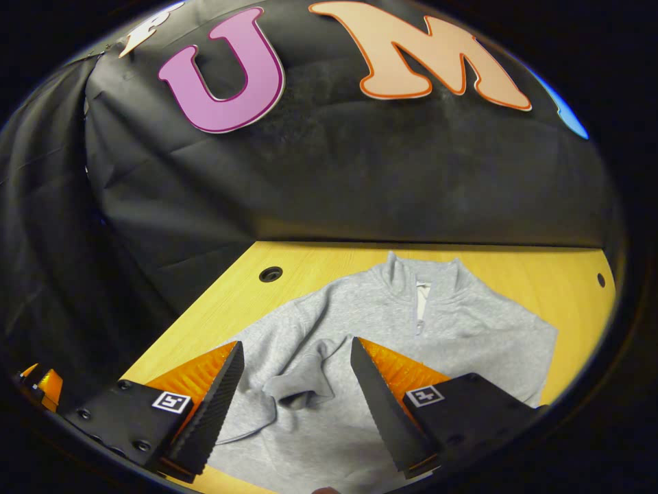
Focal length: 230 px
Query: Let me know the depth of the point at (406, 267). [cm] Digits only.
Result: 38.9
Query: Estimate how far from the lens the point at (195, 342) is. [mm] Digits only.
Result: 315
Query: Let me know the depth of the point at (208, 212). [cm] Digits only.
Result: 47.7
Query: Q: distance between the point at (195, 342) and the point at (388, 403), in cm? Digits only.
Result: 38.4
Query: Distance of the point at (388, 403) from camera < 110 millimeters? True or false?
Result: true
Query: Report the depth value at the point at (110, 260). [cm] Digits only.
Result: 46.4
